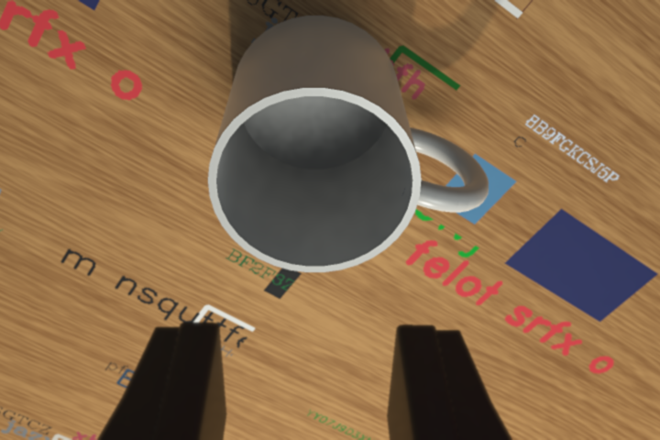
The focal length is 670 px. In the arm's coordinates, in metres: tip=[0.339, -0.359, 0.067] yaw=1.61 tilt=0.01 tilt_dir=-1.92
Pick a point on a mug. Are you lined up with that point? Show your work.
Mug: at (324, 150)
Going straight down, the gripper lands at: (313, 96)
Error right in the image ≈ 0.006 m
Error up in the image ≈ -0.061 m
Image right, in the arm's axes = (cos(yaw), sin(yaw)) = (cos(1.61), sin(1.61)) = (-0.039, 0.999)
Image up, in the arm's axes = (-sin(yaw), cos(yaw)) = (-0.999, -0.039)
Move = error right * image right + error up * image up = 0.006 * (-0.039, 0.999) + (-0.061) * (-0.999, -0.039) = (0.061, 0.008) m
New position = tip + move = (0.339, -0.359) + (0.061, 0.008) = (0.400, -0.351) m
Distance to move = sqrt(0.061^2 + 0.008^2) = 0.062 m
Lined up (within 0.02 m)? 0.062 >= 0.02, so no
